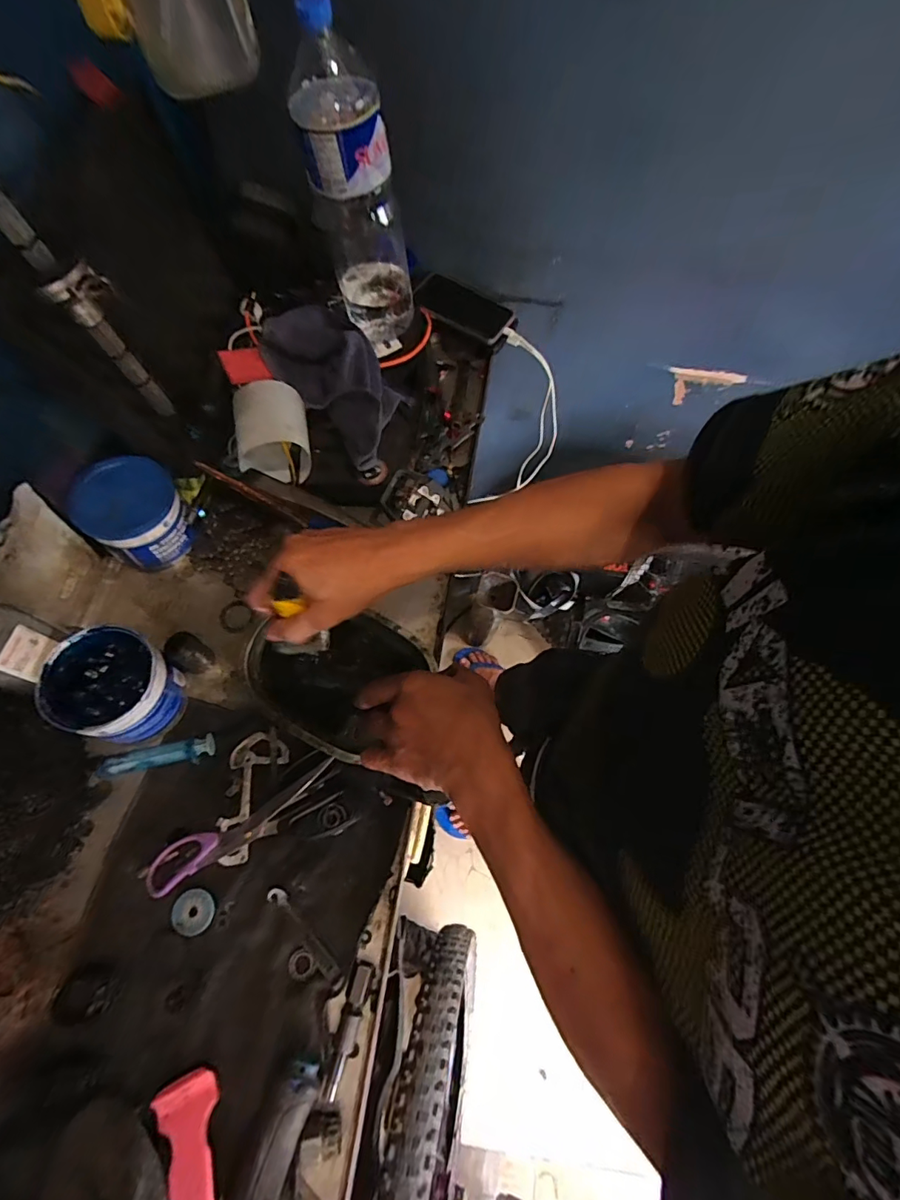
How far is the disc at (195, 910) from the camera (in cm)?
45.3
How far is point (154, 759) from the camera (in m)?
0.504
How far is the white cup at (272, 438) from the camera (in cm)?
59.3
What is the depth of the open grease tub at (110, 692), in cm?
49.7
